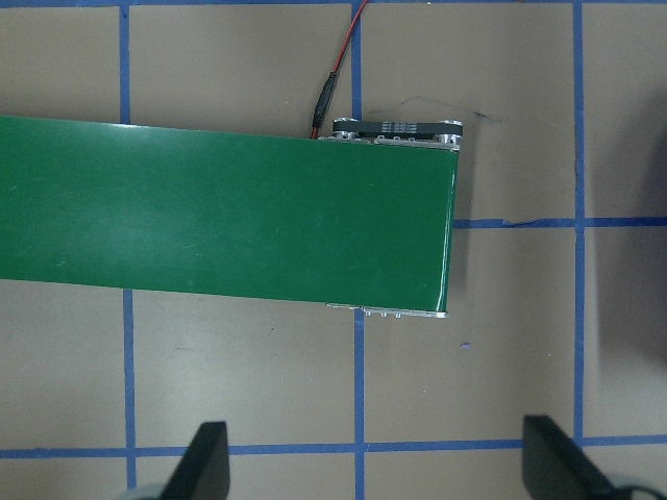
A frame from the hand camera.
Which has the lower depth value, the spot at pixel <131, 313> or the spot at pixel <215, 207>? In this photo, of the spot at pixel <131, 313> and the spot at pixel <215, 207>, the one closer to the camera is the spot at pixel <215, 207>.
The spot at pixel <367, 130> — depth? From the viewpoint of this photo, the spot at pixel <367, 130> is 462 mm away.
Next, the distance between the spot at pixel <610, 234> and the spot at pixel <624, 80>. The distance from the spot at pixel <610, 234> to the spot at pixel <624, 80> is 165 mm.
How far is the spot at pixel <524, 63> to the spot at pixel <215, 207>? distance from the spot at pixel <524, 63> to the spot at pixel <215, 207> is roughly 354 mm
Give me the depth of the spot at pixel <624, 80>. The spot at pixel <624, 80> lies at roughly 511 mm from the camera.
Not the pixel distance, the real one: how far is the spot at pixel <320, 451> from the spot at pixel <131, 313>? The 3D distance between the spot at pixel <320, 451> and the spot at pixel <131, 313> comes to 250 mm.
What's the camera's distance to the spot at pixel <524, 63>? Relative to the camera, the spot at pixel <524, 63> sits at a depth of 508 mm.
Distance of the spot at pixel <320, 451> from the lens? The camera is separated from the spot at pixel <320, 451> by 517 mm.
